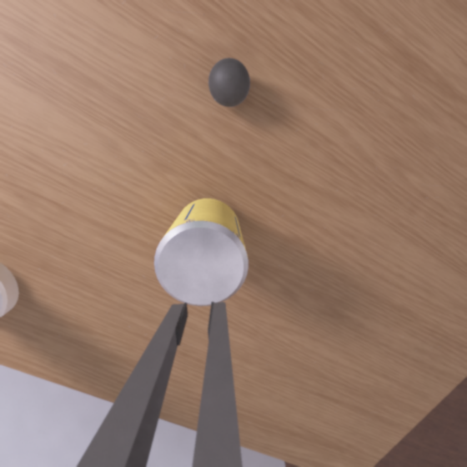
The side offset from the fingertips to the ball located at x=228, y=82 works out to 0.7 in right.
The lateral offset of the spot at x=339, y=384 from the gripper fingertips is 7.4 in right.
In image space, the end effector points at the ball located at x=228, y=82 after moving up.
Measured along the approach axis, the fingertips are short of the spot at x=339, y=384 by 6.8 in.
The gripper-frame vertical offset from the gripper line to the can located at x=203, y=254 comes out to 0.5 in up.
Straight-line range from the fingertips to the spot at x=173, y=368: 10.7 in.
